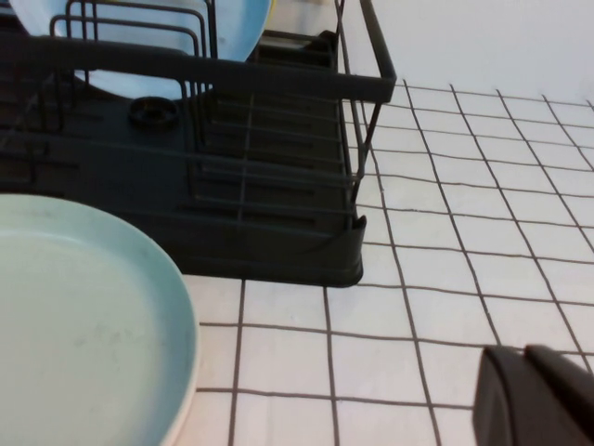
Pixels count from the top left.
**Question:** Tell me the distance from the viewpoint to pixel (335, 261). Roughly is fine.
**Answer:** 342 mm.

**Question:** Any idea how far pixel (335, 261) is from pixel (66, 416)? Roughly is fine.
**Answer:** 169 mm.

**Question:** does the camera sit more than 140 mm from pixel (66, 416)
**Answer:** Yes.

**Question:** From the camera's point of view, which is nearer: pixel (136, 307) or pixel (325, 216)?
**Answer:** Pixel (136, 307).

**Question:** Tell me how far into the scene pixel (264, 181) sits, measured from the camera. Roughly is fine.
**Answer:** 393 mm.

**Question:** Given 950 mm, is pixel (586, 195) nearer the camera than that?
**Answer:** Yes.

